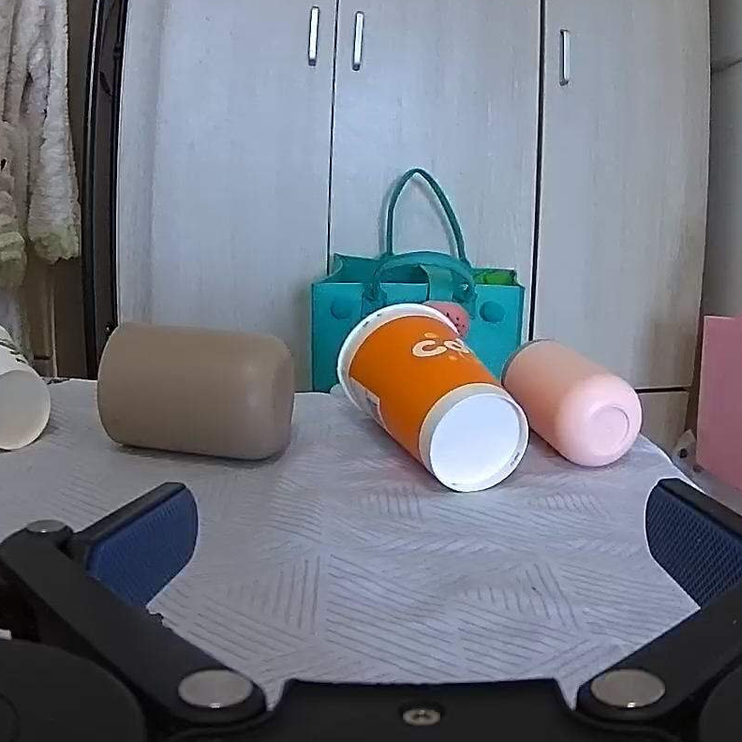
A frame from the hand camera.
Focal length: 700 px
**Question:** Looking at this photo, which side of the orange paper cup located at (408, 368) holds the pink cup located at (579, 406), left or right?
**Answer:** Right

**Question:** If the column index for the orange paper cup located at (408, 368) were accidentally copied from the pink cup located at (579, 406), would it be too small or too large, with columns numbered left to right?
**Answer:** Too large

